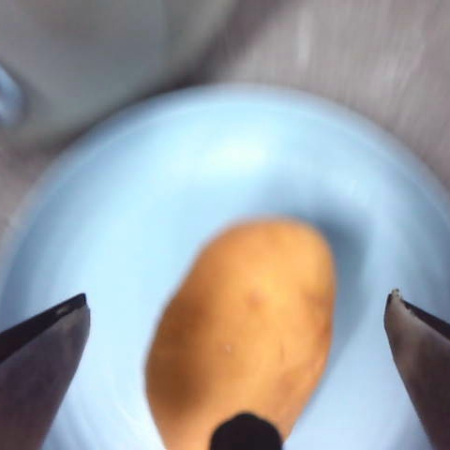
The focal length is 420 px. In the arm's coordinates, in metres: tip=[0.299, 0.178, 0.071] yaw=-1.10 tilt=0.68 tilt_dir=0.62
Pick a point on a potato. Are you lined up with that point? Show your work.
Potato: pixel (246, 328)
Spot straight below the gripper: (238, 305)
Offset right in the picture ≈ 0.003 m
Offset up in the picture ≈ -0.007 m
Picture right, in the arm's axes = (cos(yaw), sin(yaw)) = (cos(-1.10), sin(-1.10)) = (0.454, -0.891)
Picture up, in the arm's axes = (-sin(yaw), cos(yaw)) = (0.891, 0.454)
Move = offset right × picture right + offset up × picture up = 0.003 × (0.454, -0.891) + (-0.007) × (0.891, 0.454) = (-0.005, -0.006) m
New position = tip + move = (0.299, 0.178) + (-0.005, -0.006) = (0.294, 0.172) m
Distance to move = √((-0.005)² + (-0.006)²) = 0.008 m
Lined up (within 0.02 m)? 0.008 < 0.02, so yes
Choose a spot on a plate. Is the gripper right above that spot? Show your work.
Plate: pixel (213, 169)
Spot straight below the gripper: (238, 305)
Offset right in the picture ≈ -0.018 m
Offset up in the picture ≈ 0.069 m
Picture right, in the arm's axes = (cos(yaw), sin(yaw)) = (cos(-1.10), sin(-1.10)) = (0.454, -0.891)
Picture up, in the arm's axes = (-sin(yaw), cos(yaw)) = (0.891, 0.454)
Move = offset right × picture right + offset up × picture up = -0.018 × (0.454, -0.891) + 0.069 × (0.891, 0.454) = (0.053, 0.047) m
New position = tip + move = (0.299, 0.178) + (0.053, 0.047) = (0.352, 0.225) m
Distance to move = √(0.053² + 0.047²) = 0.071 m
Lined up (within 0.02 m)? 0.071 ≥ 0.02, so no
